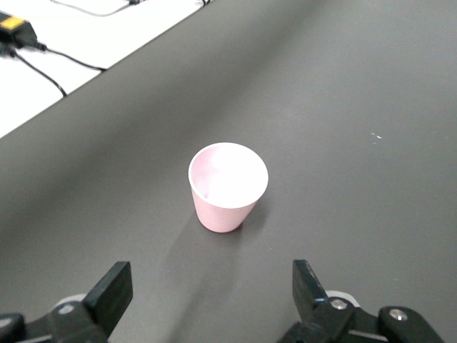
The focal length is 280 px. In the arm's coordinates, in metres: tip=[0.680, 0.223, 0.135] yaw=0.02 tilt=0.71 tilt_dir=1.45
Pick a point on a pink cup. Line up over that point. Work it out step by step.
Pink cup: pixel (227, 173)
Where the gripper would land: (206, 313)
Offset right in the picture ≈ 0.017 m
Offset up in the picture ≈ 0.136 m
Picture right, in the arm's axes = (cos(yaw), sin(yaw)) = (cos(0.02), sin(0.02)) = (1.000, 0.020)
Picture up, in the arm's axes = (-sin(yaw), cos(yaw)) = (-0.020, 1.000)
Move = offset right * picture right + offset up * picture up = 0.017 * (1.000, 0.020) + 0.136 * (-0.020, 1.000) = (0.014, 0.136) m
Target = tip + move = (0.680, 0.223) + (0.014, 0.136) = (0.694, 0.359) m
Distance to move = sqrt(0.014^2 + 0.136^2) = 0.137 m
Already lined up (within 0.02 m)? 0.137 >= 0.02, so no
